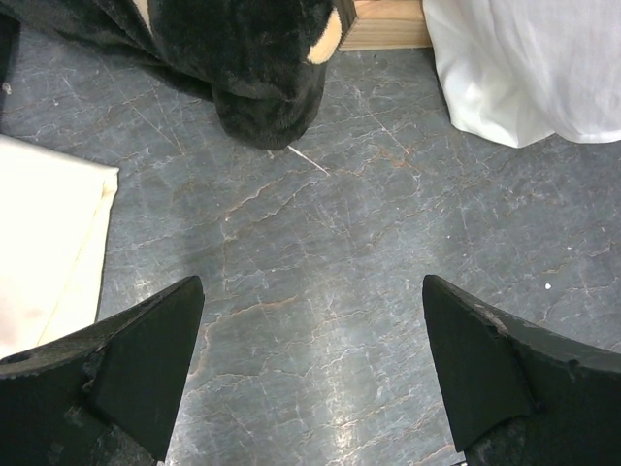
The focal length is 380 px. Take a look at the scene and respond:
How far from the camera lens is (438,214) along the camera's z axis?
15.04 inches

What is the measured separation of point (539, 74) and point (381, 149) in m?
0.142

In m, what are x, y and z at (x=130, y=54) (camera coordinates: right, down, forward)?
(-0.143, -0.136, 0.288)

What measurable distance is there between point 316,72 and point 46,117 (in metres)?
0.213

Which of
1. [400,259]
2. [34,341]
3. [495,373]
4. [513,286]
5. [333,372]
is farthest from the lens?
[513,286]

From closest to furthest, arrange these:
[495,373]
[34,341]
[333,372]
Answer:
1. [495,373]
2. [34,341]
3. [333,372]

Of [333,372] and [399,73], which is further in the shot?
[399,73]

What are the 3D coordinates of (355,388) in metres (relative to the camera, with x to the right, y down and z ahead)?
(0.035, 0.141, 0.339)

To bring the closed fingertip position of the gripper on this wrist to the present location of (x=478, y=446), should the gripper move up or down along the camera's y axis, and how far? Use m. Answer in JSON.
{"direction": "down", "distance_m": 0.037}

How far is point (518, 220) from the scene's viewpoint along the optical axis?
16.16 inches

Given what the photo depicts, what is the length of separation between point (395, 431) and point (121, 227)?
0.977 feet

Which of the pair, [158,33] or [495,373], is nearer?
[495,373]

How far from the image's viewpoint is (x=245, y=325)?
1.045 feet

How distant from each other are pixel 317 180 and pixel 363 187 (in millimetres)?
45

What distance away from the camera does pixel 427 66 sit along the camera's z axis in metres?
0.397

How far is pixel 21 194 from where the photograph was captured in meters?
0.276

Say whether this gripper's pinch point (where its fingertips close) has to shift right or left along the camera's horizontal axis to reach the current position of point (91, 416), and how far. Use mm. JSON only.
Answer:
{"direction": "left", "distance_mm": 43}

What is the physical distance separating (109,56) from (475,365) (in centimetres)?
34.9

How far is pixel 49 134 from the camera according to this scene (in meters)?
0.291

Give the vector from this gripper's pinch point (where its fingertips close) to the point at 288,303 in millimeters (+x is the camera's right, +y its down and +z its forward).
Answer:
(-22, 43, 181)

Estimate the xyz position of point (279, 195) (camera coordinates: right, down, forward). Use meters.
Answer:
(-0.033, -0.033, 0.338)

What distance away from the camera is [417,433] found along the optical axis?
35.2 centimetres

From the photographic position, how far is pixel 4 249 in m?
0.270

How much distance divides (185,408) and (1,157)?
233 millimetres

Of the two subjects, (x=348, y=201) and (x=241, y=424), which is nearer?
(x=241, y=424)

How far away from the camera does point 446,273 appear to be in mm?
378

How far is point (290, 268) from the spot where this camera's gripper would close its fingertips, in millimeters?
186
